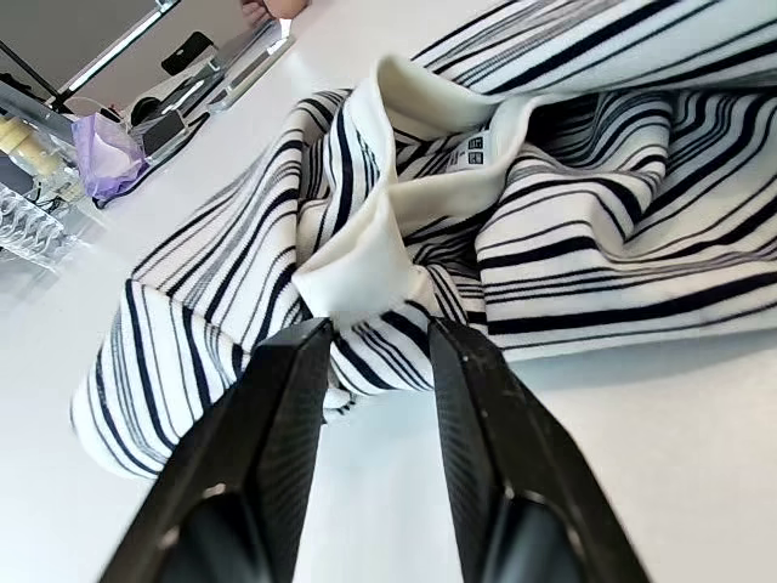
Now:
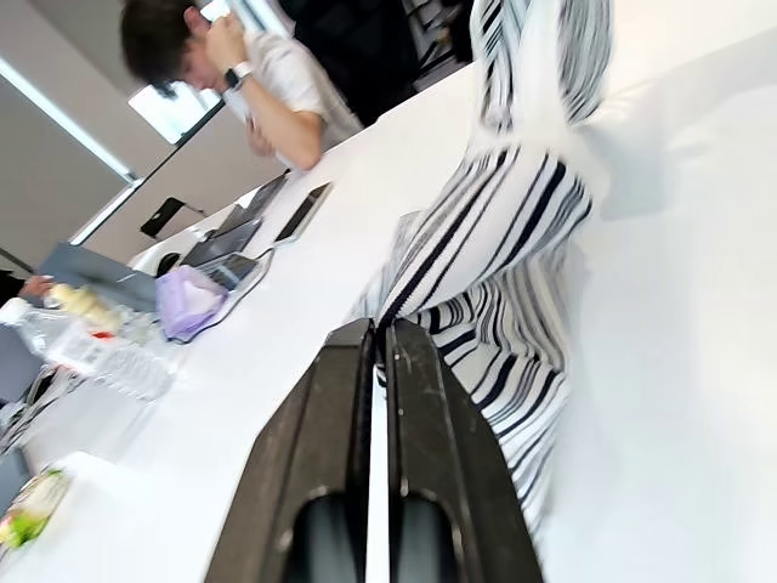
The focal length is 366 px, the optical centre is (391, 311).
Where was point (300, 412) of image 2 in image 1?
on the gripper
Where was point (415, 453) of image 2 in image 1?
on the gripper
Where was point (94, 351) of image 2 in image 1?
out of view
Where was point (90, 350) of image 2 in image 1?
out of view
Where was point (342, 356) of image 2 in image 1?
on the gripper
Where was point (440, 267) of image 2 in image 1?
moved
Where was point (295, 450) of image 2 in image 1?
on the gripper
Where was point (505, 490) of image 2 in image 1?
on the gripper
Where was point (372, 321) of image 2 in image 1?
on the gripper
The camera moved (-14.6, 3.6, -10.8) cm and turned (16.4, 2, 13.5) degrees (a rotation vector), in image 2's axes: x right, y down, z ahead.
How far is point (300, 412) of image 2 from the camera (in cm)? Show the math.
In image 1: it moves with the camera, so can't triangulate
Depth ≈ 6.2 cm
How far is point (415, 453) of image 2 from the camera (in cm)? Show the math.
In image 1: it moves with the camera, so can't triangulate
Depth ≈ 5.7 cm
